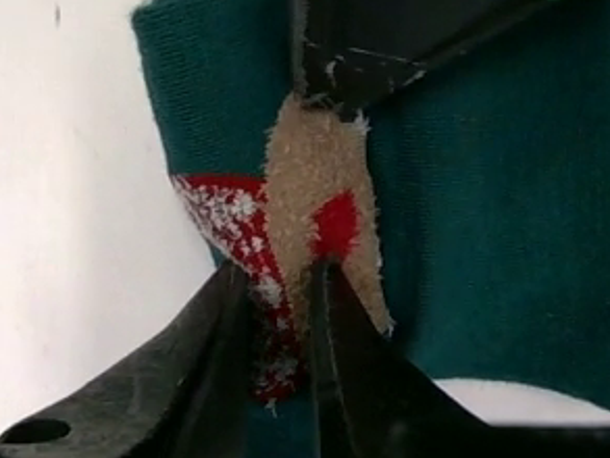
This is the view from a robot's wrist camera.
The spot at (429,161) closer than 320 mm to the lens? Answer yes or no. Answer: yes
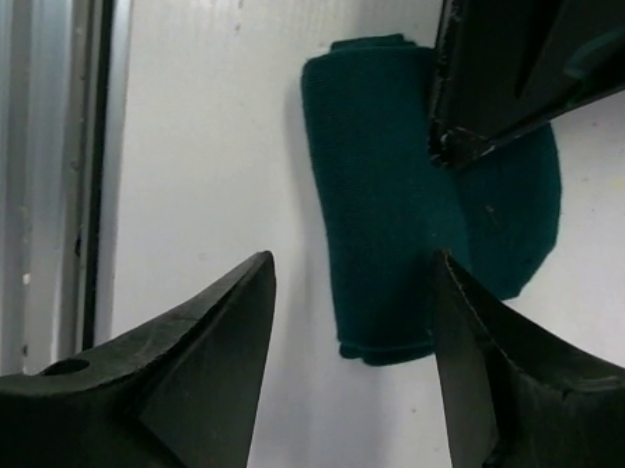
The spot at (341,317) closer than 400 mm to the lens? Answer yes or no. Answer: yes
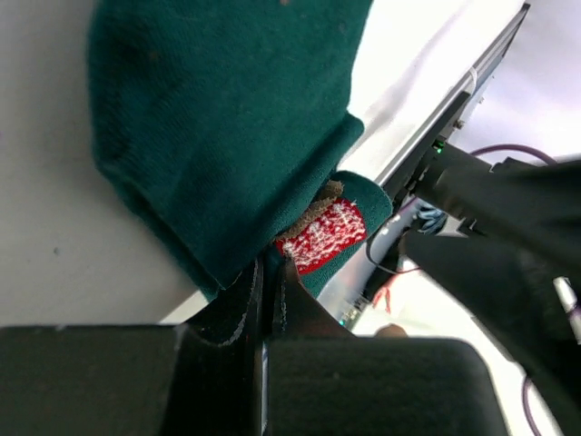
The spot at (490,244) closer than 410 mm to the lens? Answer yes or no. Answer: yes
